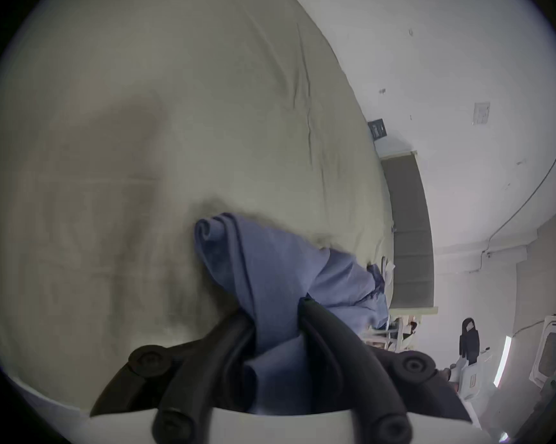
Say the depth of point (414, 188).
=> 1038 mm
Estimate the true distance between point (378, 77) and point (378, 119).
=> 337 mm
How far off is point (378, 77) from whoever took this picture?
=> 722 mm
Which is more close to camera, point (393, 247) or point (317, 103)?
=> point (317, 103)
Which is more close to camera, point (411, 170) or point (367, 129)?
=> point (367, 129)
